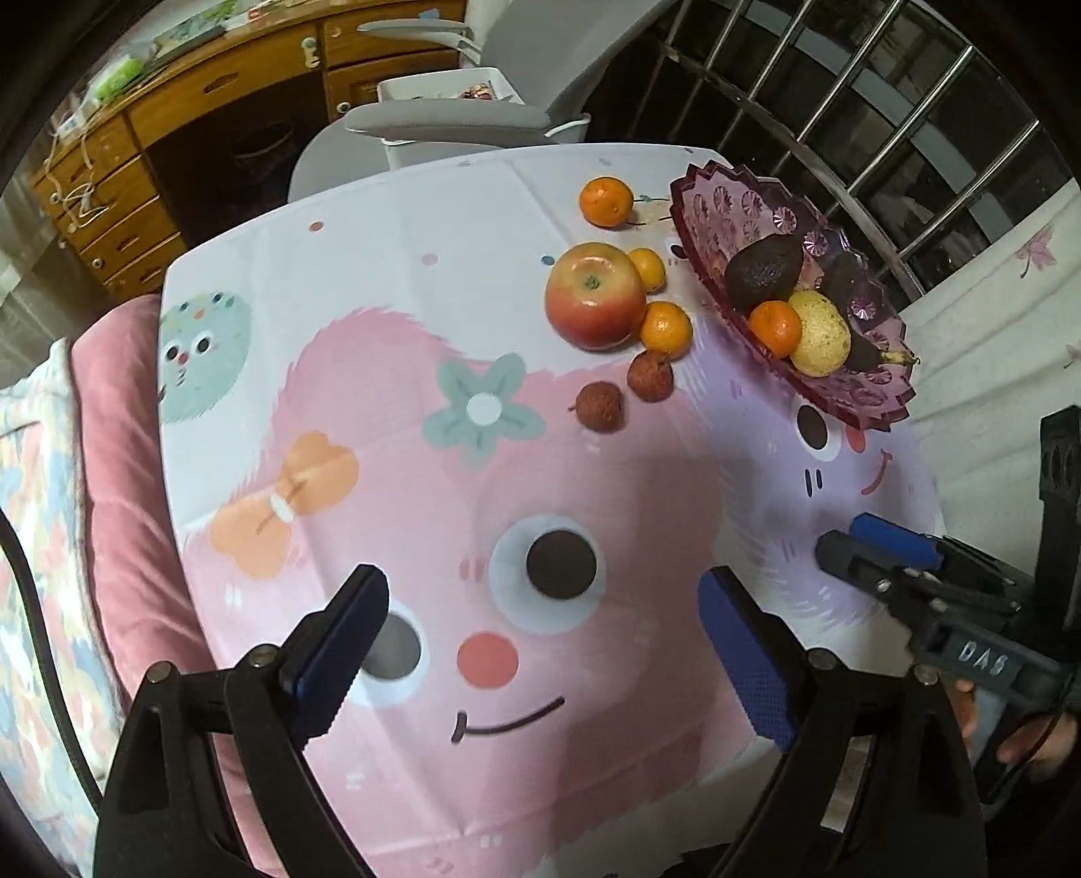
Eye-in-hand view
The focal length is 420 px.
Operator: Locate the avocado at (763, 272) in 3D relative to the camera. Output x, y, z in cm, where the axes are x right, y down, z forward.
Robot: [17.4, -14.4, 26.5]
